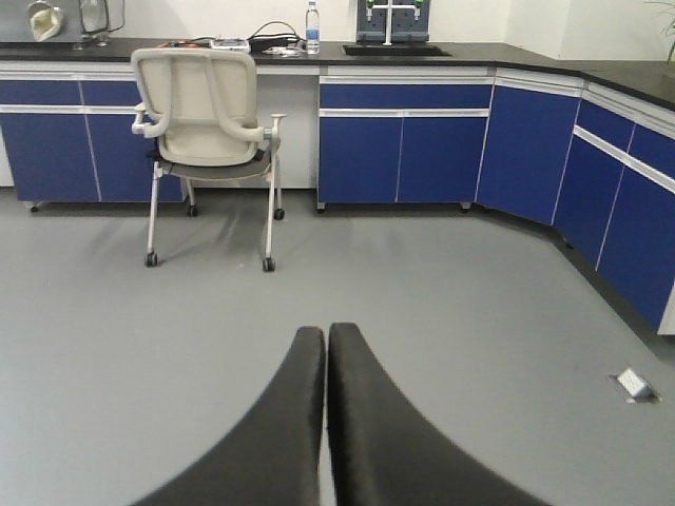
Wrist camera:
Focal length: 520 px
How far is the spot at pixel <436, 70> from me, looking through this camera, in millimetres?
That's 2302 millimetres.
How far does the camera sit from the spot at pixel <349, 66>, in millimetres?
The depth is 2284 millimetres.
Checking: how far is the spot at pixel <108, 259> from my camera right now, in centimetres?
The depth is 217.8 centimetres.
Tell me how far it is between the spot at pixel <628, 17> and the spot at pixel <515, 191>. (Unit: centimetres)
roughly 87.6 centimetres
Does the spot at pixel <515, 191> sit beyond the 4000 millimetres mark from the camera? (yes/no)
no
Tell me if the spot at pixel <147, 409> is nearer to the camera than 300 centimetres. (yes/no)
yes
